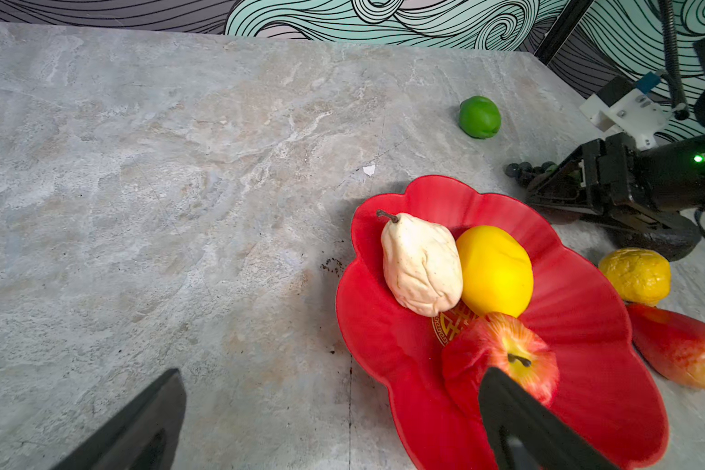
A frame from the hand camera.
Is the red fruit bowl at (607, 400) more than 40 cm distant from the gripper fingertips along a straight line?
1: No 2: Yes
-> 1
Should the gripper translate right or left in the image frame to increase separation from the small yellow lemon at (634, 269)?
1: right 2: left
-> 2
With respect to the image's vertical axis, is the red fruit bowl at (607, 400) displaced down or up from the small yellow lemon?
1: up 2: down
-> 2
